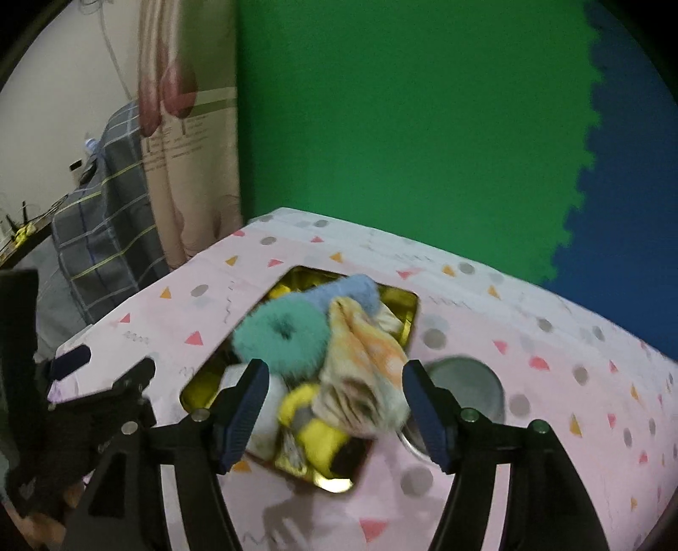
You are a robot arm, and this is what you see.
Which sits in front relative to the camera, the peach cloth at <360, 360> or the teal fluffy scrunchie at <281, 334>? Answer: peach cloth
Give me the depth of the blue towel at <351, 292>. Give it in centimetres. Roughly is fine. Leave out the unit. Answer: 27
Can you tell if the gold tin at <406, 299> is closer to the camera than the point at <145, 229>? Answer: Yep.
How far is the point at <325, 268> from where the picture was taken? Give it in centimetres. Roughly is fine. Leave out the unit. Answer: 43
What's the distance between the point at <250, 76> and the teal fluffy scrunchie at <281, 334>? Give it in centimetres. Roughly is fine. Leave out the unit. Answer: 65
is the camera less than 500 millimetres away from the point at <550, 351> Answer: Yep.
